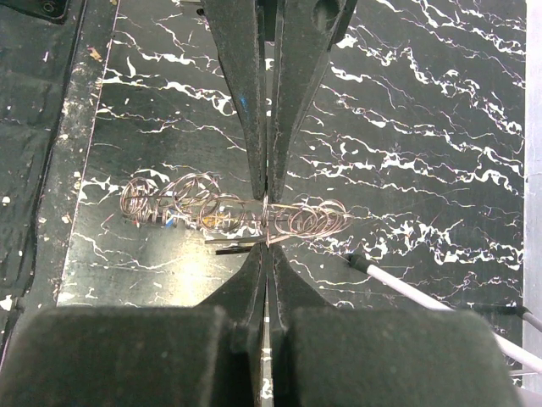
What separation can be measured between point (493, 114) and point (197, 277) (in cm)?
58.2

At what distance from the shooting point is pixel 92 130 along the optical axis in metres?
0.344

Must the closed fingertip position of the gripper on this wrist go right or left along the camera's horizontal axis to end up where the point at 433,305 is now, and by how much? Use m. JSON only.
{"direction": "right", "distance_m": 0.183}

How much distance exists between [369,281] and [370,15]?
0.397m

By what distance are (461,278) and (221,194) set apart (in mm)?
406

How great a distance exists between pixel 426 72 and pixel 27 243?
1.942 feet

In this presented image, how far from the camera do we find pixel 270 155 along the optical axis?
0.131 m

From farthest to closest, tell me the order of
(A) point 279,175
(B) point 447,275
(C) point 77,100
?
(B) point 447,275 → (C) point 77,100 → (A) point 279,175

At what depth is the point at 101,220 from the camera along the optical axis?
340 mm

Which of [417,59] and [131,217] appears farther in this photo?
[417,59]

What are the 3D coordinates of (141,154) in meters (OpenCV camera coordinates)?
(-0.141, -0.057, 0.360)

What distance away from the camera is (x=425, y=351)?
31 millimetres

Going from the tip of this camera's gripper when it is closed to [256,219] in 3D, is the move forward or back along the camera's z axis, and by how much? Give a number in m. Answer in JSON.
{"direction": "forward", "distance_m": 0.253}

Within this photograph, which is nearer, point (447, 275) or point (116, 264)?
point (116, 264)

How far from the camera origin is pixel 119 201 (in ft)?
1.140

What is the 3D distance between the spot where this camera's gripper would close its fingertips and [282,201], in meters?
0.270

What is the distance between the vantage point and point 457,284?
0.520 metres

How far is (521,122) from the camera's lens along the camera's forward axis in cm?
61.8

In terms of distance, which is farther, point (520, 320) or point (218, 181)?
point (520, 320)

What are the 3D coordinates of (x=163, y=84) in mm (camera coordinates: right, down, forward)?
(-122, -139, 376)

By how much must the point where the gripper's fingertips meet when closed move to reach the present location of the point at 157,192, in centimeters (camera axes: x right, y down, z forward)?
(-12.2, -3.5, 21.1)

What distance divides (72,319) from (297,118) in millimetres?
104

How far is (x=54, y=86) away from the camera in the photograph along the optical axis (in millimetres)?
339

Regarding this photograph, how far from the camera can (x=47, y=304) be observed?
1.060 feet

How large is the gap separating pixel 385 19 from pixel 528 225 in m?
0.442

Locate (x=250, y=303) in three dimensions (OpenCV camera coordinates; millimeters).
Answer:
(-5, 23, 81)

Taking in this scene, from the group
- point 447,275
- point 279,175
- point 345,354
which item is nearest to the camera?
point 345,354
